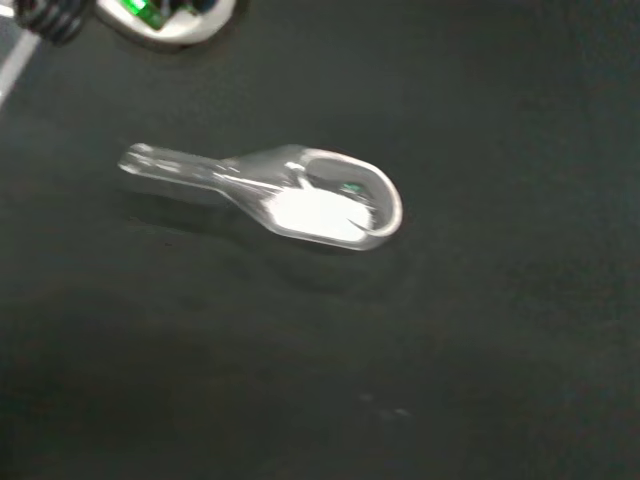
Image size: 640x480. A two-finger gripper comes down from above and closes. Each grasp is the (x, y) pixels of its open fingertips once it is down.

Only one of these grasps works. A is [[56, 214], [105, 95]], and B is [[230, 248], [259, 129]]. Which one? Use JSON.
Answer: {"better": "B", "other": "misses"}

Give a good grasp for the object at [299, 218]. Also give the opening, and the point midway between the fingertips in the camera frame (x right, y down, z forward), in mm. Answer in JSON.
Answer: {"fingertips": [[257, 239], [270, 145]], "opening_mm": 45, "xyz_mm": [-23, -20, 241]}

